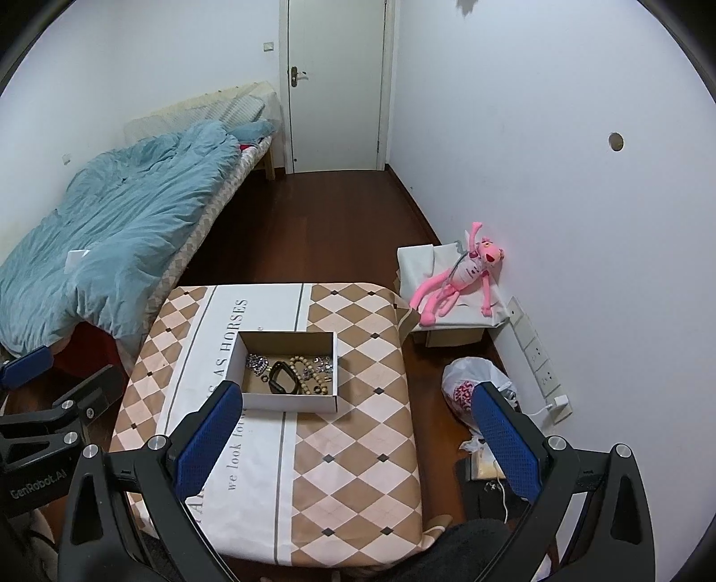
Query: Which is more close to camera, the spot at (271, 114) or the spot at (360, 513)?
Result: spot at (360, 513)
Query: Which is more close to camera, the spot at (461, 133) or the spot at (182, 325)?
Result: spot at (182, 325)
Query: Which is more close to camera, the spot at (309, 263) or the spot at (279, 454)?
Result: spot at (279, 454)
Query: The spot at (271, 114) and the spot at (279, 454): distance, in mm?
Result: 2324
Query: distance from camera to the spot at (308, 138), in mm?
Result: 2123
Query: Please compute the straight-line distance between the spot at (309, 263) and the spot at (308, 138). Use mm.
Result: 1460
